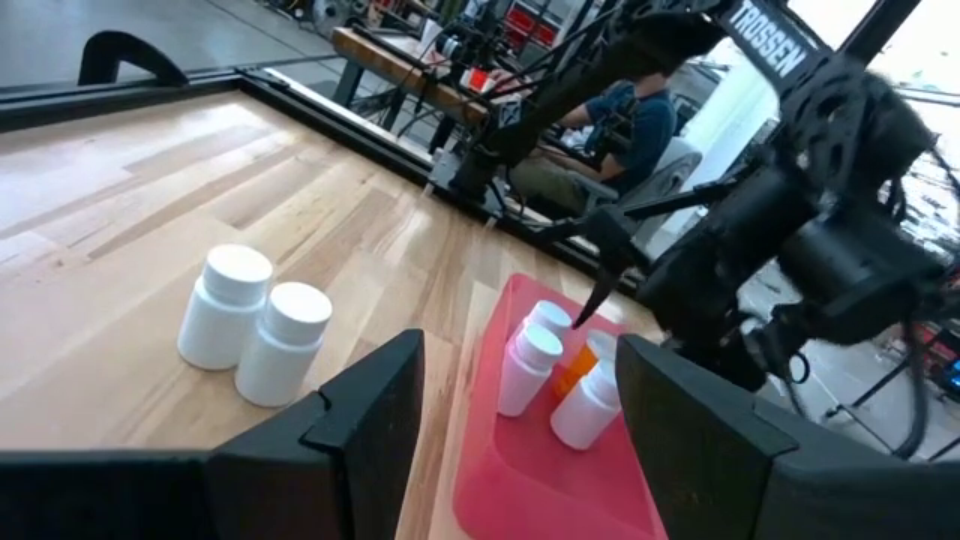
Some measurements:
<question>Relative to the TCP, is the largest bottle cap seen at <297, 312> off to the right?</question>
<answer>no</answer>
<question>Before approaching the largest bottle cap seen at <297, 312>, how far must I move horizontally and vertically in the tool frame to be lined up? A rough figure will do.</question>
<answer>Left 0.11 metres, down 0.06 metres.</answer>
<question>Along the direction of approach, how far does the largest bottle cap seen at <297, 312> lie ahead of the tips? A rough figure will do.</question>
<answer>About 0.15 metres.</answer>
